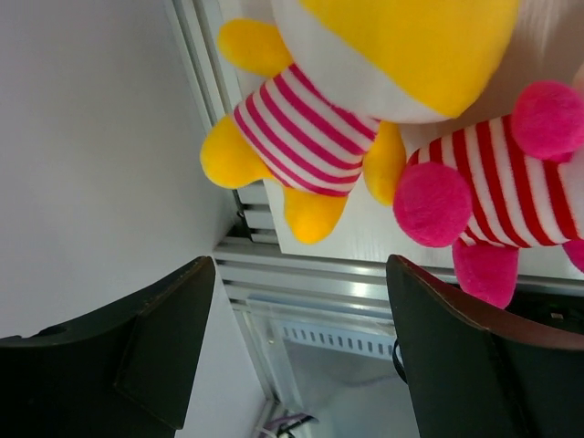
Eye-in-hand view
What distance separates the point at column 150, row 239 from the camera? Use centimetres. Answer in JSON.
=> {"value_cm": 30.6}
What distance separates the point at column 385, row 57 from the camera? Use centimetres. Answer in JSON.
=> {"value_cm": 14.2}
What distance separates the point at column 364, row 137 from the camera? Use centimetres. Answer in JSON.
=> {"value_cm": 19.0}
